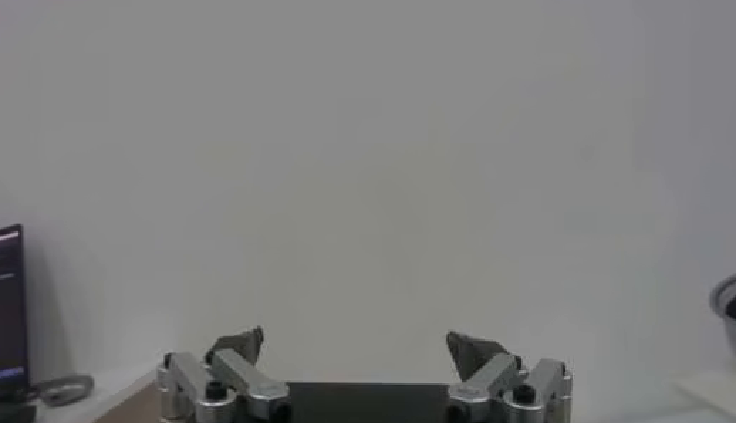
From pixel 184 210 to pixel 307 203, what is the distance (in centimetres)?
18.9

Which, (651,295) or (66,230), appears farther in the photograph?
(66,230)

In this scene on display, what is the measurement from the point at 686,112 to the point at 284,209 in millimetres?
534

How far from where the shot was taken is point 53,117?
0.70 m

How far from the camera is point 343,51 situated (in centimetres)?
65.3

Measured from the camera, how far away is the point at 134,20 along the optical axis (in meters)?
0.69

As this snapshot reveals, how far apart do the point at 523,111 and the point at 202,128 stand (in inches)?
17.69

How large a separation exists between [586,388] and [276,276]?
17.36 inches

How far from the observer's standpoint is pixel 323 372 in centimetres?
65.6

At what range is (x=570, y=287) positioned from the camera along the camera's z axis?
2.041 feet

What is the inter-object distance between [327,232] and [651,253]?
421mm

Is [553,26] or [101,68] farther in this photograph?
[101,68]

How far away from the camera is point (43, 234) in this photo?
0.70m

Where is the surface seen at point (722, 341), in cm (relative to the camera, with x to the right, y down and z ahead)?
(44.2, 16.3, 60.3)

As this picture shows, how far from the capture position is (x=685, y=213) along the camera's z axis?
2.000 ft

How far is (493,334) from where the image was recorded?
631mm

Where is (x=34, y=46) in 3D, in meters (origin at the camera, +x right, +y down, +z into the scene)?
(-0.527, -0.262, 0.708)

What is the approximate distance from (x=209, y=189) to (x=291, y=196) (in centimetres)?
12.6

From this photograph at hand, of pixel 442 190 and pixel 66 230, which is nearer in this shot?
pixel 442 190

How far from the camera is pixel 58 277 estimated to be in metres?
0.70

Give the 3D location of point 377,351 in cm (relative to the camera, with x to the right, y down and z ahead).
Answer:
(1.2, 19.5, 64.8)
